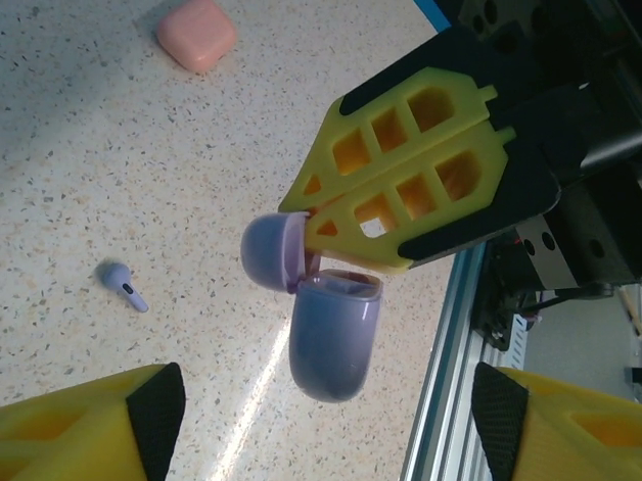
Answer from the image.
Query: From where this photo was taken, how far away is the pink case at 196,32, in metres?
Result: 0.287 meters
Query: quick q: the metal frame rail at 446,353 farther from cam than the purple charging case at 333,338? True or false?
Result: True
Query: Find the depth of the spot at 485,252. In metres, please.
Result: 0.498 meters
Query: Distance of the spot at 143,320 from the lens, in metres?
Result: 0.246 meters
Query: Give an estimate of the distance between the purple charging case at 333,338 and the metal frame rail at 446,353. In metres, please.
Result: 0.367 meters
